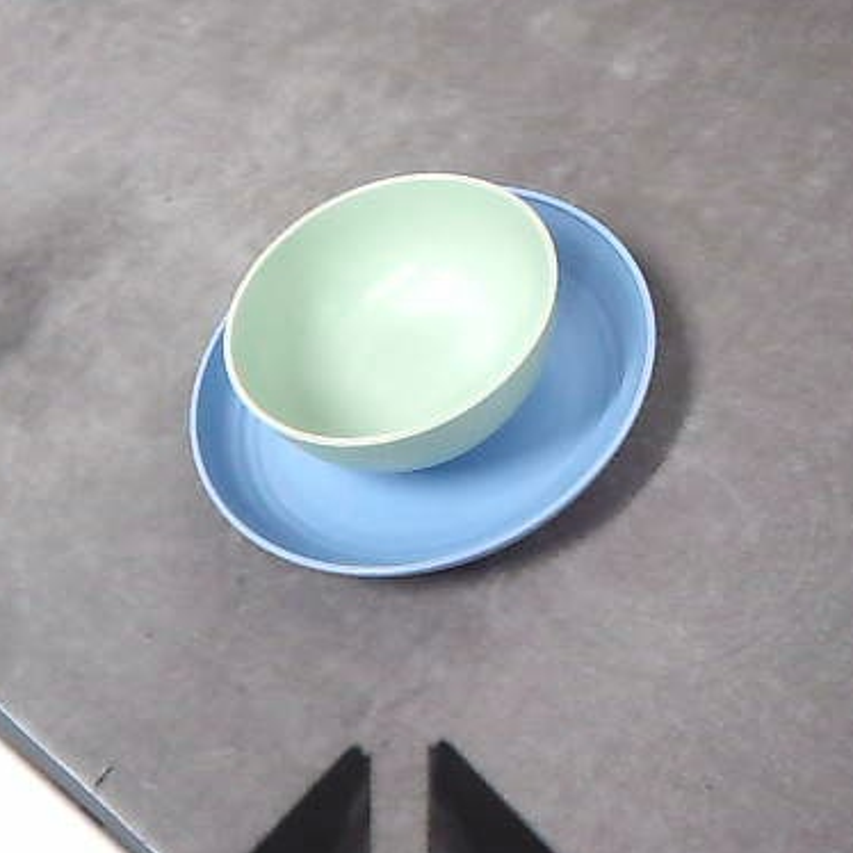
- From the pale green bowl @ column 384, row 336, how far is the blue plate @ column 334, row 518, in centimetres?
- 9.0 cm
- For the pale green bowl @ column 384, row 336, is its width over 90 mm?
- yes
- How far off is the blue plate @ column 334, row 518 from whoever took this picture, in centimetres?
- 41.8 cm
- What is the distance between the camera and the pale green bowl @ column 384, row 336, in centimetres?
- 45.2 cm
